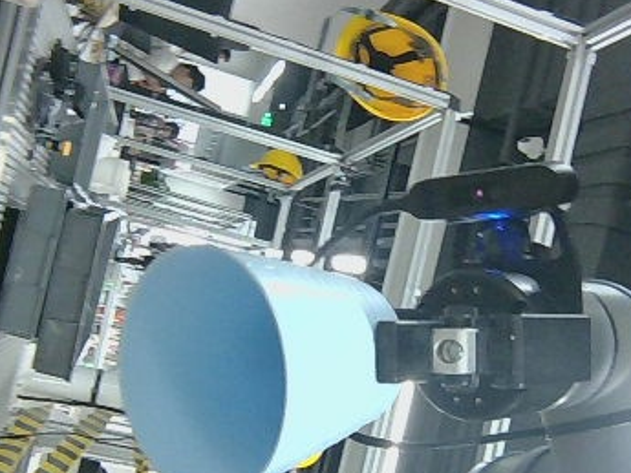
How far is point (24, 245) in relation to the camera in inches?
74.20

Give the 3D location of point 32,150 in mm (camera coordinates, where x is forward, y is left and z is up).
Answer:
(1986, 637, 191)

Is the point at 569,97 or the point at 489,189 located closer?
the point at 489,189

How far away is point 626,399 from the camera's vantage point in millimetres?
473

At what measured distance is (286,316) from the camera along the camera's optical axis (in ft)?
0.910

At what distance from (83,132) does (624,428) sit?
1940 millimetres

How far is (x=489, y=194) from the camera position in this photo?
0.434 m

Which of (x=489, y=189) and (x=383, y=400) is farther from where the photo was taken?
(x=489, y=189)

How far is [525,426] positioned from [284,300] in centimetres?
27.1

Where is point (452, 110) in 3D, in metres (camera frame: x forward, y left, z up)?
(1.874, -0.301, 0.275)

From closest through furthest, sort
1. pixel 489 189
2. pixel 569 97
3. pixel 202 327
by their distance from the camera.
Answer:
pixel 202 327 < pixel 489 189 < pixel 569 97

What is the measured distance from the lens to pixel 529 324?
335mm

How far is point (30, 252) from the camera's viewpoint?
6.186 feet

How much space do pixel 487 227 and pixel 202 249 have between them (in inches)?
7.50

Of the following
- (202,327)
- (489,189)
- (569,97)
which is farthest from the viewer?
(569,97)

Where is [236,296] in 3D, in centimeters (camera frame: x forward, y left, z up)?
(30.9, 2.8, -2.2)

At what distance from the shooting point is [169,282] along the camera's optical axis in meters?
0.312

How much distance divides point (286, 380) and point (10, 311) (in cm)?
171.1

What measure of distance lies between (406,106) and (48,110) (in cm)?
81.1

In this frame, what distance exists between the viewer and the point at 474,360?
0.323m

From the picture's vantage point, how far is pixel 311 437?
0.289m

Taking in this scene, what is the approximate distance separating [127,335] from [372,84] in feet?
5.322
